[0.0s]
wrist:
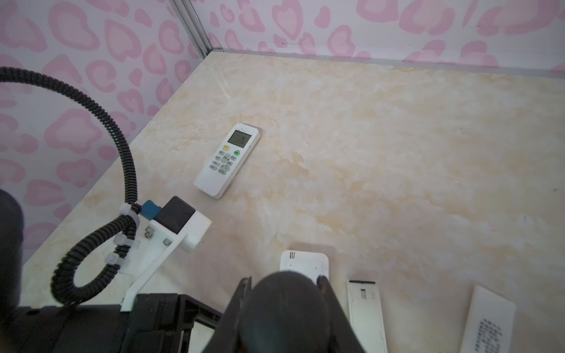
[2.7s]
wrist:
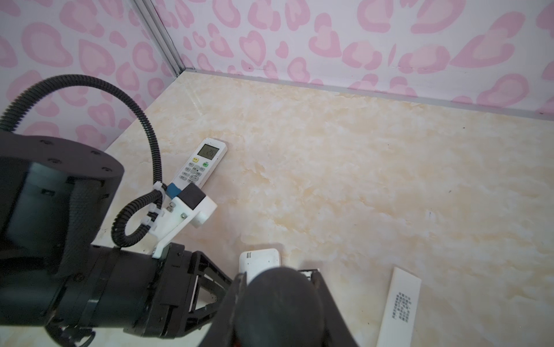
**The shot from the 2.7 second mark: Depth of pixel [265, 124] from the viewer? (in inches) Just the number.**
16.1

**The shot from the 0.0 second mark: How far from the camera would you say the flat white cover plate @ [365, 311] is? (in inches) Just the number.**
7.5

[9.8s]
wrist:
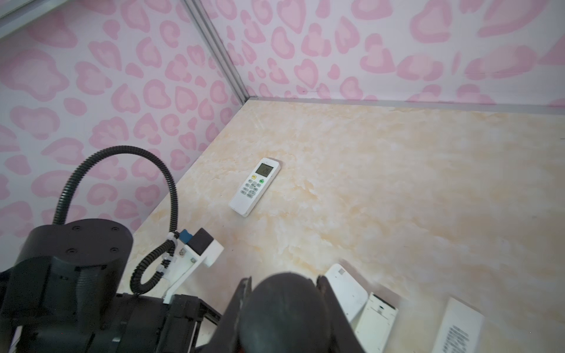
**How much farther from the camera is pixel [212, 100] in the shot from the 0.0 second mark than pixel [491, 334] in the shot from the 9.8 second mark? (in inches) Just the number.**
9.6

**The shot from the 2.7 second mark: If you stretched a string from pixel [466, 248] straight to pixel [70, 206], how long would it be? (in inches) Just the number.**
15.4

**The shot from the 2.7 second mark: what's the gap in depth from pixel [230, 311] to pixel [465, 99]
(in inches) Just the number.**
11.8

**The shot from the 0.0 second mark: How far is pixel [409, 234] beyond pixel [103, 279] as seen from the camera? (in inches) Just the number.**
3.0

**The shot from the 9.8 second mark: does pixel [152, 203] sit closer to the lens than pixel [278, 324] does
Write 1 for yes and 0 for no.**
0

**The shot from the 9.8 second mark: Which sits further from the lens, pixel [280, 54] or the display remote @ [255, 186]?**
pixel [280, 54]

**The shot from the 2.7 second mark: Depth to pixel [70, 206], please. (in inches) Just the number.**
4.9

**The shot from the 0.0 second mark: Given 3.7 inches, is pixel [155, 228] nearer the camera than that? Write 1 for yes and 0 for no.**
0

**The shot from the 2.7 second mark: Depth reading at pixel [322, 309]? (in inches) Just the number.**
2.6

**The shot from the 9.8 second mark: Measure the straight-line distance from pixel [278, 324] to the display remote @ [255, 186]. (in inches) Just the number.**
14.2

